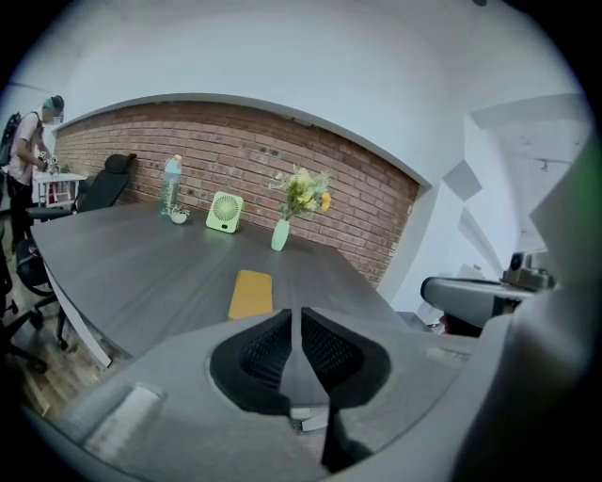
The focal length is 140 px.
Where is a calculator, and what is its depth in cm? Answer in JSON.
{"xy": [249, 294], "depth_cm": 26.4}
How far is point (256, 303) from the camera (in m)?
0.247
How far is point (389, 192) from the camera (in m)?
0.881
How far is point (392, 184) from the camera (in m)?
0.866
